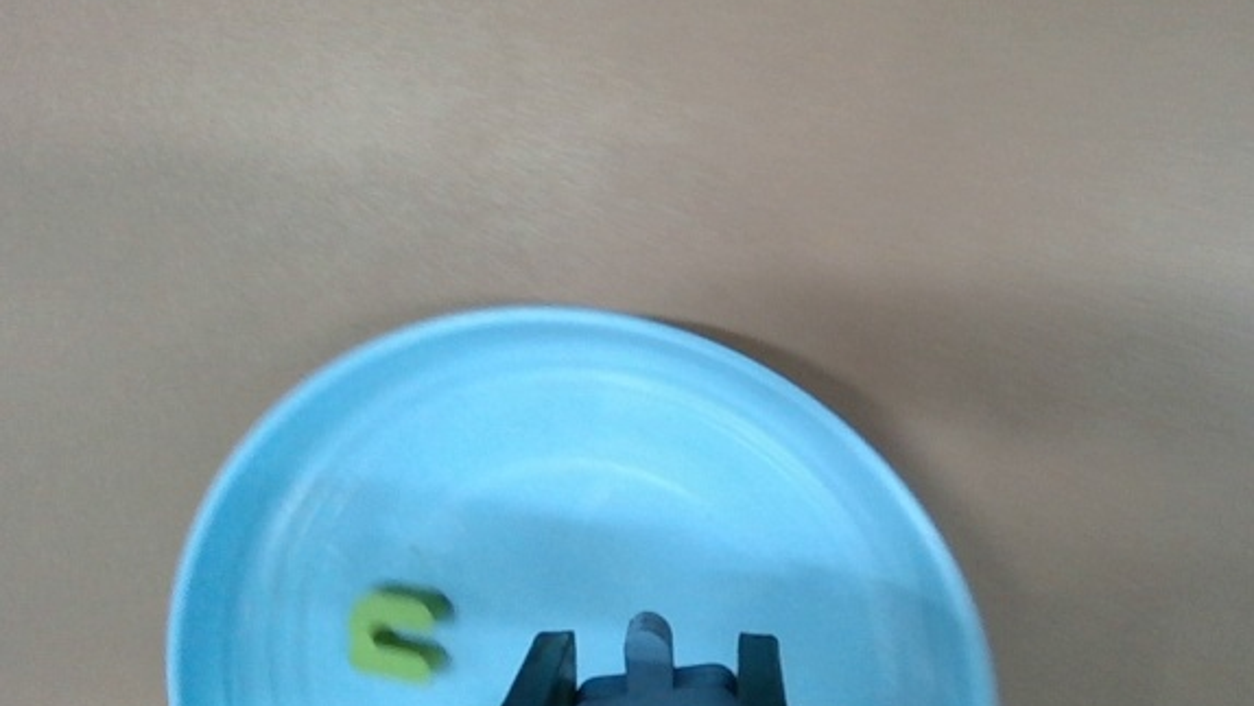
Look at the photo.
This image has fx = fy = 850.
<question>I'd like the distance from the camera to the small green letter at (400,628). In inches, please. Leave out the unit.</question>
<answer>8.7</answer>
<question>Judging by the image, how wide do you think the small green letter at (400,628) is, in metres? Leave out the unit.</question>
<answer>0.021</answer>
